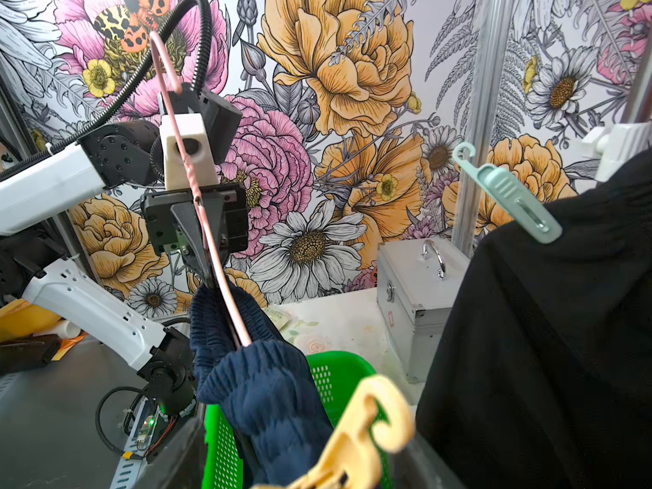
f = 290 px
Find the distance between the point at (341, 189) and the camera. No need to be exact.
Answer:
It's 77 centimetres away.
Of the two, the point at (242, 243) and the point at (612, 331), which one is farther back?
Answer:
The point at (242, 243), it's more distant.
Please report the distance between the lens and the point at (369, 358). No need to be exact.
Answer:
Close to 61 centimetres.
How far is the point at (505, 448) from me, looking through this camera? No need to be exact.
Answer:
27 centimetres.
